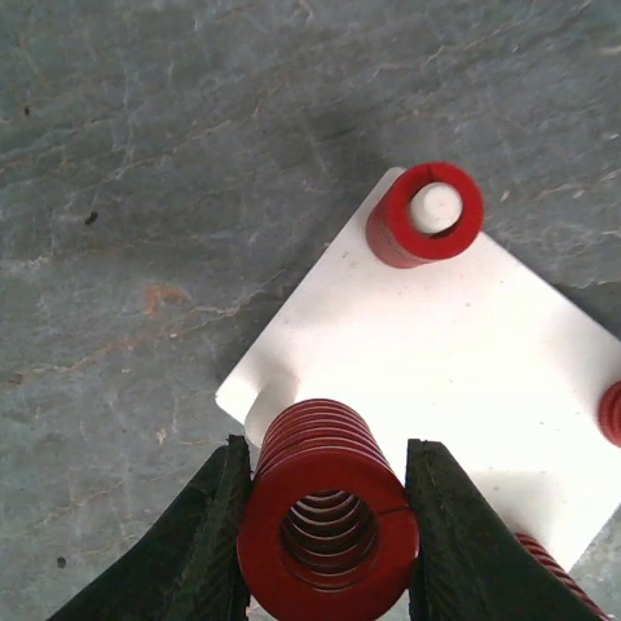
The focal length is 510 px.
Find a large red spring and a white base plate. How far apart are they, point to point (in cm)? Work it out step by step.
Large red spring: at (326, 472), depth ≈ 8.4 cm
White base plate: at (458, 349), depth ≈ 20.8 cm
Difference across the image ≈ 4.9 cm
Depth difference = 20.8 - 8.4 = 12.4 cm
Distance = √(difference across the image² + depth difference²) = √(4.9² + 12.4²) = 13.3 cm
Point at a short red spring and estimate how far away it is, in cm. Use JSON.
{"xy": [399, 238], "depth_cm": 15.2}
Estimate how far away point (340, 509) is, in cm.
10.0
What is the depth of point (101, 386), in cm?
21.6
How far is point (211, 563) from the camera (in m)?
0.07
